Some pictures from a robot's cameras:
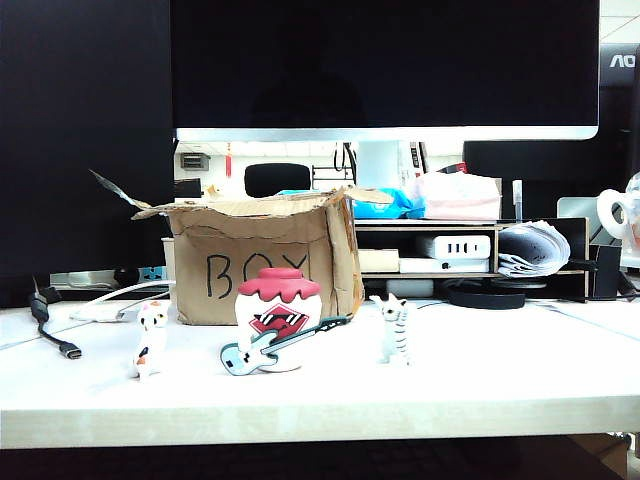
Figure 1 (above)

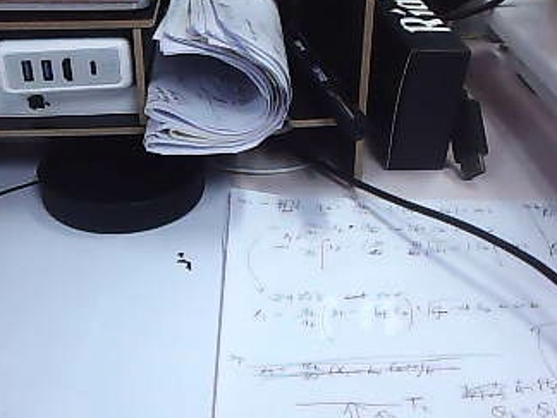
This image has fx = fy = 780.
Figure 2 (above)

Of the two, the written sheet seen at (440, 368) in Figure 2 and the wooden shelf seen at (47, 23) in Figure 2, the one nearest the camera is the written sheet.
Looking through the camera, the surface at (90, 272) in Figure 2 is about 40cm away.
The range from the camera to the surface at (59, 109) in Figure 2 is 45cm.
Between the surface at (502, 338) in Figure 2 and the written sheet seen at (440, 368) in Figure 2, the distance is 4cm.
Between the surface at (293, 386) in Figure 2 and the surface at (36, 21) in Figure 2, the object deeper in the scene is the surface at (36, 21) in Figure 2.
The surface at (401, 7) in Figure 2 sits 52cm from the camera.
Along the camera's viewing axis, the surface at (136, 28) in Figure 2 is 42cm out.
